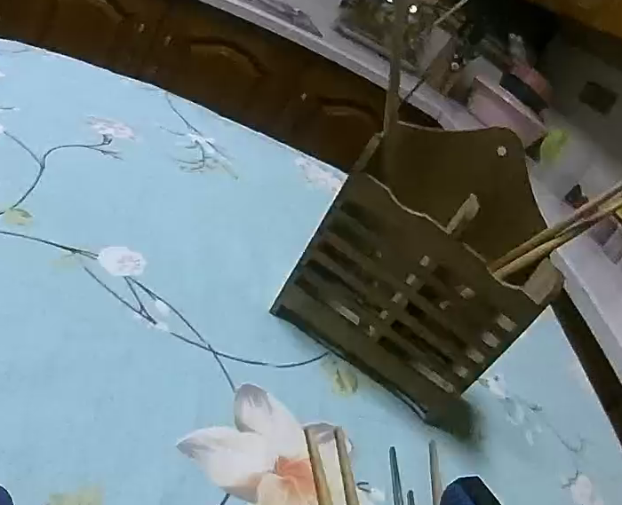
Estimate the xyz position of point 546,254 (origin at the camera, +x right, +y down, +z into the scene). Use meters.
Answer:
(0.166, -0.003, 0.361)

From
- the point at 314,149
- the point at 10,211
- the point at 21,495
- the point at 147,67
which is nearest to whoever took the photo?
the point at 21,495

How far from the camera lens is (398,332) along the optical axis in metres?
0.357

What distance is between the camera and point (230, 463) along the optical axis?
254mm

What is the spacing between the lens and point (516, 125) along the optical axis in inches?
65.57

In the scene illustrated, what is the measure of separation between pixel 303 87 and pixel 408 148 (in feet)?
3.317

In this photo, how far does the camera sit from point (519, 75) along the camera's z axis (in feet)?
5.555

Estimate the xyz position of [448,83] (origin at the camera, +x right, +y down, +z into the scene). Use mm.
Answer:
(458, -556, 1707)

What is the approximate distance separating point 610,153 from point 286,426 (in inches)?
62.68

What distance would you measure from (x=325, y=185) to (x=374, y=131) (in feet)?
2.763

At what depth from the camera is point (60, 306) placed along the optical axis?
0.274 m

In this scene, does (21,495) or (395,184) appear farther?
(395,184)

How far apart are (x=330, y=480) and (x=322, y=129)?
3.916ft

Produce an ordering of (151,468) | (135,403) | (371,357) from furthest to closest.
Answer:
(371,357) → (135,403) → (151,468)

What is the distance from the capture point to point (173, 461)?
0.236 m

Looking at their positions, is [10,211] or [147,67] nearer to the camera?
[10,211]

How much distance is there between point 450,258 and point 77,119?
34.3cm

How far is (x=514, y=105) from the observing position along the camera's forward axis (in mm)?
1643

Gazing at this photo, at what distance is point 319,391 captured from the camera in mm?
334

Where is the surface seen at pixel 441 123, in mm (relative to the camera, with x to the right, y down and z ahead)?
(336, -332, 1354)

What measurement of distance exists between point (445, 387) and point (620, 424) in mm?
392

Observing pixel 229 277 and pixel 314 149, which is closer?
pixel 229 277

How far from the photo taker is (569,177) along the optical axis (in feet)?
4.414
